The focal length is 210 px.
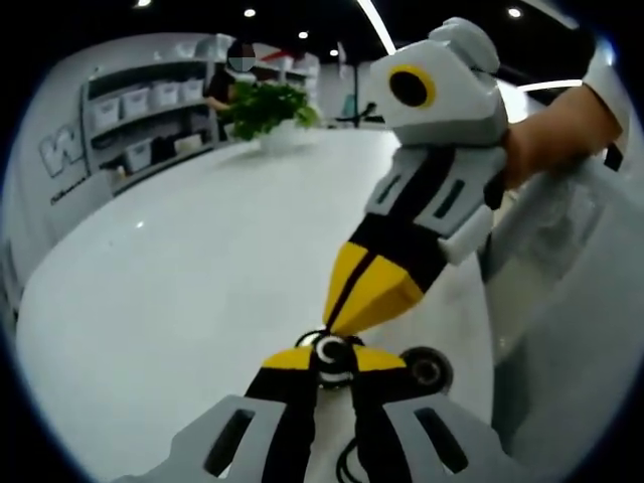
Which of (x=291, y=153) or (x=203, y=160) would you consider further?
(x=203, y=160)

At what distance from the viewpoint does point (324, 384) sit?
4.40 inches

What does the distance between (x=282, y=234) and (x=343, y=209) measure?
0.106 m

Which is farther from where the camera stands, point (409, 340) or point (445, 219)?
point (409, 340)

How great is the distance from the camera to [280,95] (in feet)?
1.881

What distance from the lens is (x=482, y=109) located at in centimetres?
6.6

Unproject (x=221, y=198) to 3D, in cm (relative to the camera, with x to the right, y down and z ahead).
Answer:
(-21.2, -9.7, 38.3)

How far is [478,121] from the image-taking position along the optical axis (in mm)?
73

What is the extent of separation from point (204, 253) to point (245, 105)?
1.946ft

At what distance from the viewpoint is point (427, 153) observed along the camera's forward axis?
4.68 inches

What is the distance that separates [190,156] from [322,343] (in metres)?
2.750

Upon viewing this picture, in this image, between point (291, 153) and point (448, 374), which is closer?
point (448, 374)

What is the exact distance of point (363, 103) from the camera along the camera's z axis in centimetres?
381.2

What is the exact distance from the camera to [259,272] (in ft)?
0.691

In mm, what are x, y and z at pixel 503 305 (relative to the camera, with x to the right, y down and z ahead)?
(177, 59, 156)

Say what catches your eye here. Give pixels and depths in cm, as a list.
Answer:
- small metal wheel (332,350): 12.2 cm
- potted plant (267,106): 57.7 cm

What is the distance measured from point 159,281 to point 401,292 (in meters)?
0.256

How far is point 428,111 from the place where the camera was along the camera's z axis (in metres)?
0.090
